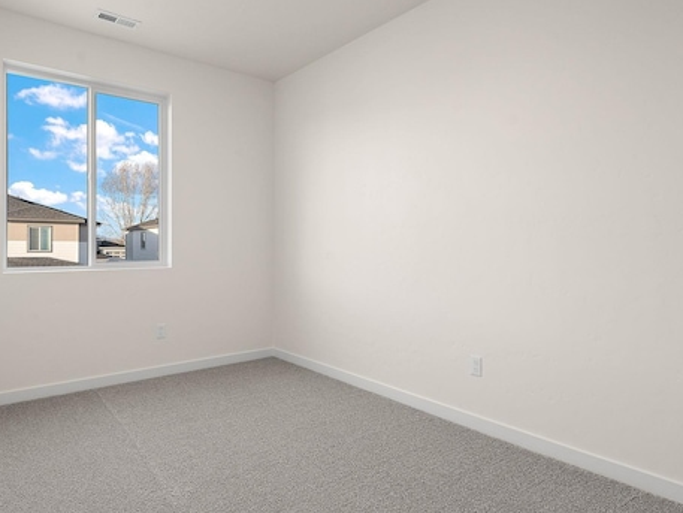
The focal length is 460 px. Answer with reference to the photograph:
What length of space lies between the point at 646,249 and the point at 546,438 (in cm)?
112

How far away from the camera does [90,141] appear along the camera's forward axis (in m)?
3.56

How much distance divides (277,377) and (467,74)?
270 cm

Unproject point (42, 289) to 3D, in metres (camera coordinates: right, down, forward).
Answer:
(-2.20, 0.24, 3.23)

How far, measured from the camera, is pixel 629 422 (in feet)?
7.53

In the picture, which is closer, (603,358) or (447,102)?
(603,358)

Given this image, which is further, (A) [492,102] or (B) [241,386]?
(B) [241,386]

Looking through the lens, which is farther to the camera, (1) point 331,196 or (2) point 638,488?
(1) point 331,196

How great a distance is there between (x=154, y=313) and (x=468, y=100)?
9.54ft

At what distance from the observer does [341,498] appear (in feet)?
6.73

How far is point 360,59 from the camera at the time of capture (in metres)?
3.66

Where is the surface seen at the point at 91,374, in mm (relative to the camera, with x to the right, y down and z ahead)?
(-1956, 924, 3467)

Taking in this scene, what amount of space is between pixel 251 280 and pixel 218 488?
2508 mm

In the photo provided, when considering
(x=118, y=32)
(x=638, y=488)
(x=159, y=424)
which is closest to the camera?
(x=638, y=488)

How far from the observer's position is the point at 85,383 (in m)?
3.41

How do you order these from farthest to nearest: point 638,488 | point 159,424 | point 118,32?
point 118,32
point 159,424
point 638,488

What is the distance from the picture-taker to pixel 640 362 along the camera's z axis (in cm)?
226

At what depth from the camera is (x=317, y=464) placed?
2371 millimetres

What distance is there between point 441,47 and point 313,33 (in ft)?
3.45

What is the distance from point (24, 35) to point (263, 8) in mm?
1708

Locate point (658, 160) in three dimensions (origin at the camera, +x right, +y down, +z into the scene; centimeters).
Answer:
(141, -43, 220)

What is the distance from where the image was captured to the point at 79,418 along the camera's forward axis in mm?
2864

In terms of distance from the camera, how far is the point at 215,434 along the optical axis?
2692 mm
